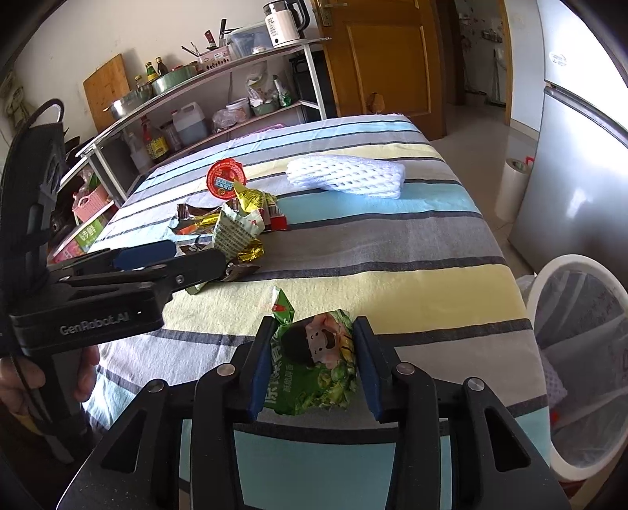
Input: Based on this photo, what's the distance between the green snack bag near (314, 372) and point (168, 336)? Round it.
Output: 12 centimetres
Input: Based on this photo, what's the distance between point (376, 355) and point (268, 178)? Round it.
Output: 25 centimetres
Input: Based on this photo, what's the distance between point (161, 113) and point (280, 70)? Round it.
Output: 69 centimetres
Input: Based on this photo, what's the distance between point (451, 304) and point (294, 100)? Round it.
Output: 136 centimetres
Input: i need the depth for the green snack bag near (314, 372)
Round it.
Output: 9 centimetres
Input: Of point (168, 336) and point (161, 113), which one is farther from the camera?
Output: point (161, 113)
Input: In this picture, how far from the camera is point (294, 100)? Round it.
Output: 111 centimetres
